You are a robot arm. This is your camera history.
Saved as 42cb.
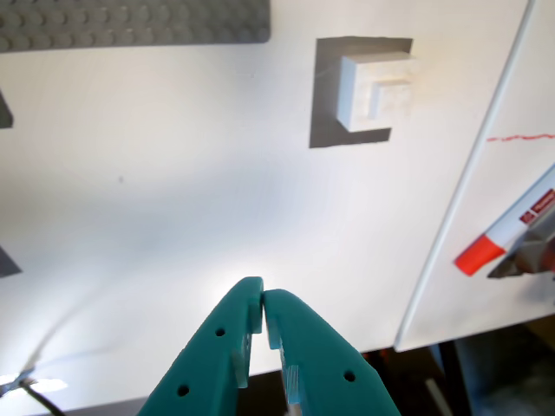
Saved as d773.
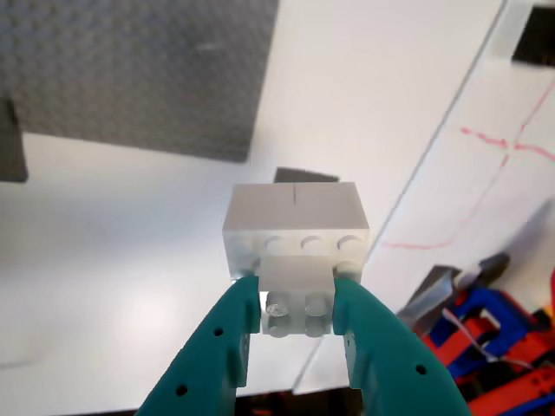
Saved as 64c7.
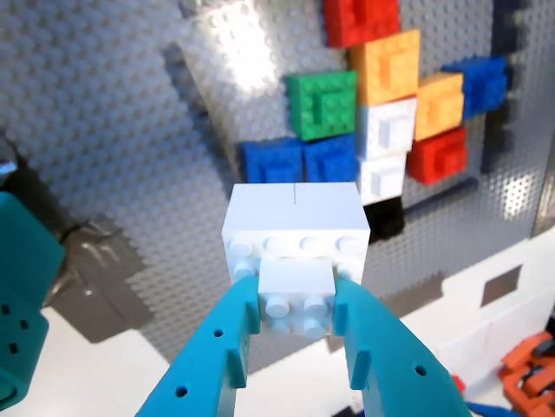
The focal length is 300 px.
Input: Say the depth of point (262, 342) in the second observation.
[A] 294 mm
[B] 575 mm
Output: A
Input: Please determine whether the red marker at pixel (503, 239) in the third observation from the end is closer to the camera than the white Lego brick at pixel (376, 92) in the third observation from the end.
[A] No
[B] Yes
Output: A
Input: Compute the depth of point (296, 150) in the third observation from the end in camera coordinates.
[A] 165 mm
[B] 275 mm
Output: A
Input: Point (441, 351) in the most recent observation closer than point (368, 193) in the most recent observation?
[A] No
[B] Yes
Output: A
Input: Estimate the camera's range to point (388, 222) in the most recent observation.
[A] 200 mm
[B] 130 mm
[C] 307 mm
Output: A
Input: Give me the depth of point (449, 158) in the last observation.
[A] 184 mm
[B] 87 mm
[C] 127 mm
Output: A
